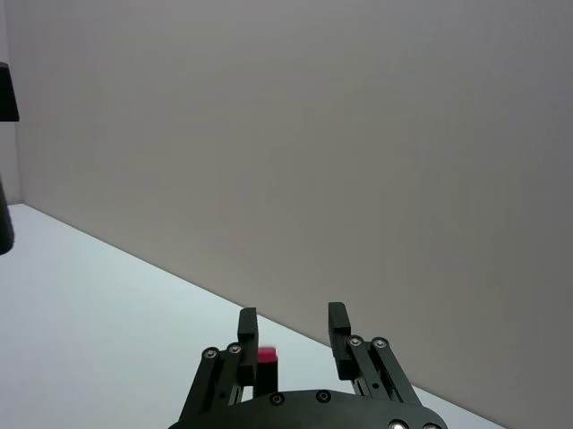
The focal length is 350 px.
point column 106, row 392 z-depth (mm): 338
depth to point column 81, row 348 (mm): 389
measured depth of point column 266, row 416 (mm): 99
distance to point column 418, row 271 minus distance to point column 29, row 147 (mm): -355
